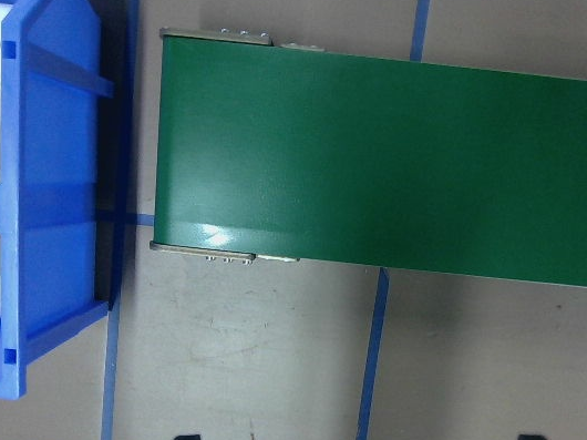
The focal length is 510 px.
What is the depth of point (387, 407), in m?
0.480
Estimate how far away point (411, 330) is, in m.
0.469
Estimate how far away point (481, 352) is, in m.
0.471
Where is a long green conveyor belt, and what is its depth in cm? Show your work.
Pixel: (297, 153)
Opposite edges: (409, 267), (429, 64)
Apparent span = √((429 − 409)² + (267 − 64)²) = 204 px
Real span ≈ 14.8 cm
Depth = focal length × real span ÷ apparent span = 510 × 14.8 ÷ 204 = 37.0 cm
